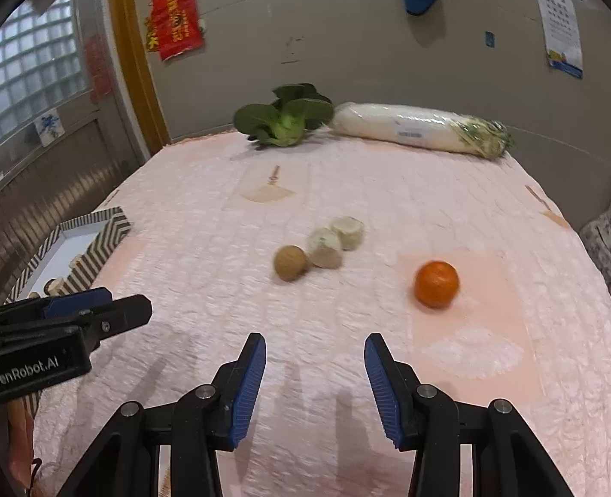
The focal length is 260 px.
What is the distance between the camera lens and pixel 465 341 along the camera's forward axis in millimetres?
151

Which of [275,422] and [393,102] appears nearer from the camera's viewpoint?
[275,422]

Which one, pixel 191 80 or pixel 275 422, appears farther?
pixel 191 80

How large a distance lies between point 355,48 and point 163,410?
78.3cm

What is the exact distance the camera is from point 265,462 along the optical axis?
11.2cm

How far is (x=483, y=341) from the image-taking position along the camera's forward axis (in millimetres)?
147

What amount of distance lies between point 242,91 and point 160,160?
320 millimetres

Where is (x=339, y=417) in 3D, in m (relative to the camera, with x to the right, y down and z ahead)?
(0.020, 0.097, 0.130)

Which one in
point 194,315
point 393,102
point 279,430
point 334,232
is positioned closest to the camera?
point 279,430

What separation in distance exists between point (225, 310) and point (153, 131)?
2.686 ft

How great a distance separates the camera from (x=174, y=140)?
2.647 feet

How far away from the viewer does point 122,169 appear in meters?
0.65

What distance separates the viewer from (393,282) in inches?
7.85

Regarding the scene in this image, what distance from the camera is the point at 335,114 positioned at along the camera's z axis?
438 mm

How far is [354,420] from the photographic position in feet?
0.42

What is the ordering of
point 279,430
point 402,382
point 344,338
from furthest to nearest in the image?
point 344,338
point 279,430
point 402,382

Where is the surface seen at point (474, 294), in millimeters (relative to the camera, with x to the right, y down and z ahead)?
(134, 33, 177)

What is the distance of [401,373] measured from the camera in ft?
0.28

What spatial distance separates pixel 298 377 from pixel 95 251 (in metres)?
0.30

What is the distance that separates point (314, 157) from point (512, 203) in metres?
0.30

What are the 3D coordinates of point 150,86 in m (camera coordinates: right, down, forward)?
(-0.511, -0.553, 0.649)

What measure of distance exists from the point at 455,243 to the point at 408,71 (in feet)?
1.98

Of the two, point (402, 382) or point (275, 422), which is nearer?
point (402, 382)
